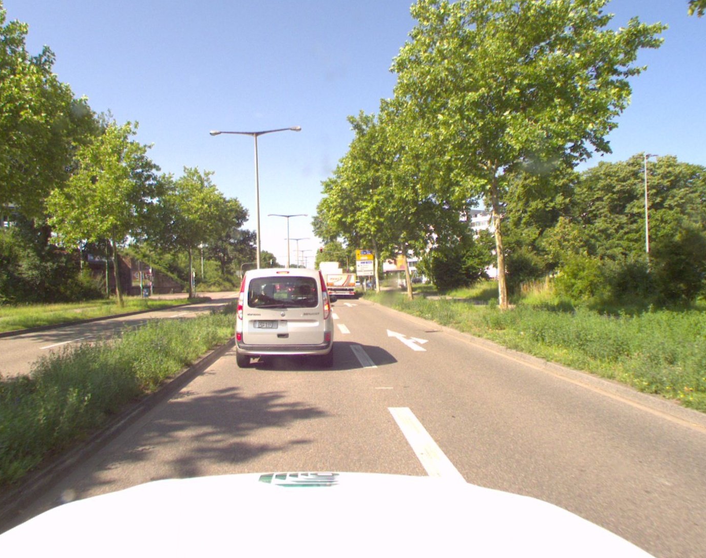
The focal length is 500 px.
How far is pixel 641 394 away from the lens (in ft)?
21.8

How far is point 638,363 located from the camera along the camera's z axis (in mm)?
7181

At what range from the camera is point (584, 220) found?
8458 centimetres

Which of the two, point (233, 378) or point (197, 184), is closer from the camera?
point (233, 378)

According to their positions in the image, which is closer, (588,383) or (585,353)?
(588,383)

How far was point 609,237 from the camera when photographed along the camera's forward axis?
83.4 metres

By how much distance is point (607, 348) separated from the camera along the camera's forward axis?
8.91m

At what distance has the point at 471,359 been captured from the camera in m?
9.99

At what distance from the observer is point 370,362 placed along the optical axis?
936cm

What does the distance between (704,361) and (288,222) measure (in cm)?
6041

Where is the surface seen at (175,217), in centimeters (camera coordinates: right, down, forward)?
(-1700, -569, 4520)

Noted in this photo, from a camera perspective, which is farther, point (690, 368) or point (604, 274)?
point (604, 274)

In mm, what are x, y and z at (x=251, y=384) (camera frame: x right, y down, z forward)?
(-1565, 1565, 7311)

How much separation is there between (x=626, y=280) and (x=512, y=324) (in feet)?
39.9

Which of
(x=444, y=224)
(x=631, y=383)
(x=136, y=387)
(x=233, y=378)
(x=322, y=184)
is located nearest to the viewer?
(x=136, y=387)

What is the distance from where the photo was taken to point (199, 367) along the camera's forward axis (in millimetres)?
8540

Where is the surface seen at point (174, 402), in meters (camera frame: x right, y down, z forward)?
(-2.29, 1.54, 6.04)

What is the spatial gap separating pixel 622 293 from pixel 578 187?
67.0 m

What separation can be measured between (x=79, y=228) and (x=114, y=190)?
3.10 meters

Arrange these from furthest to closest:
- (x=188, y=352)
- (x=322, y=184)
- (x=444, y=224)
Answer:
1. (x=322, y=184)
2. (x=444, y=224)
3. (x=188, y=352)

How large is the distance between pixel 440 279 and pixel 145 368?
44.0 m

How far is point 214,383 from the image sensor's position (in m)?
7.30

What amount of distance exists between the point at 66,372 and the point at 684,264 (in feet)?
67.0
